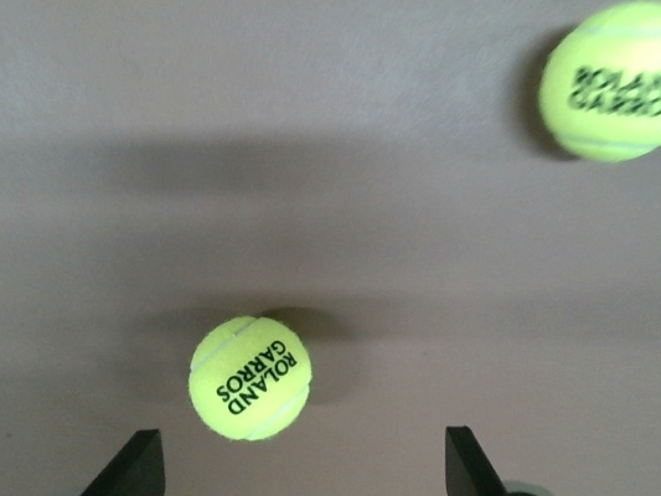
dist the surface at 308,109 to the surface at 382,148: 1.8 inches
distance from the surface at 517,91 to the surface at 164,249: 8.6 inches
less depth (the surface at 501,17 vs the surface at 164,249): The surface at 501,17
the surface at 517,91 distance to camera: 10.1 inches
